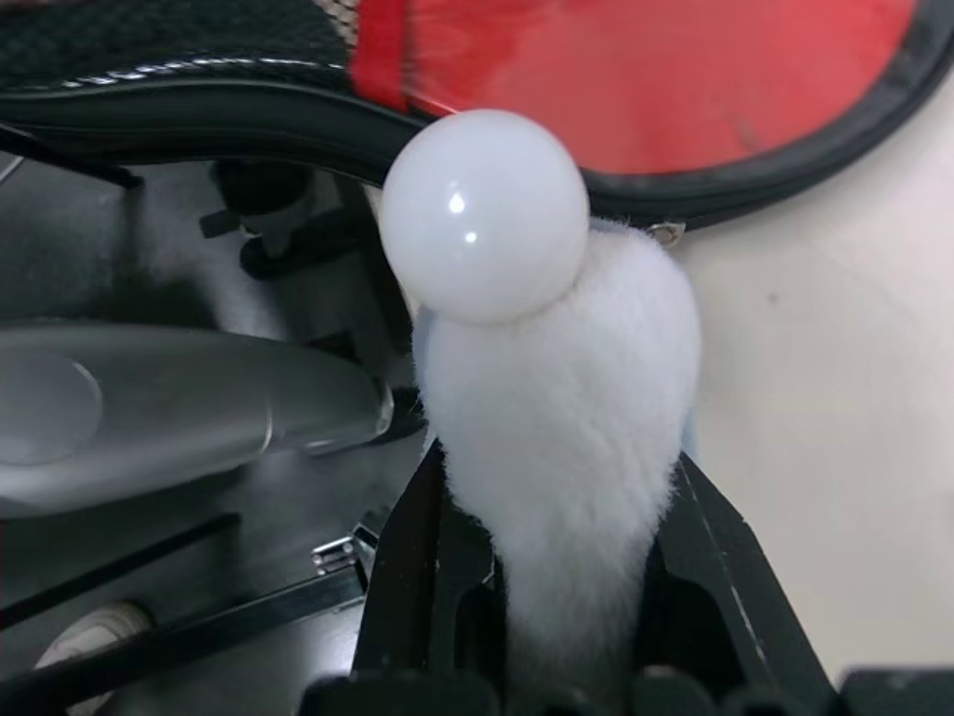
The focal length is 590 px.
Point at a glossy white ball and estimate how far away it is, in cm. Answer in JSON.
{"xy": [483, 212], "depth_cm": 5.8}
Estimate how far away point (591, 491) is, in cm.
6.3
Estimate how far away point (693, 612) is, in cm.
6.1
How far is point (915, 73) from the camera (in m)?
0.168
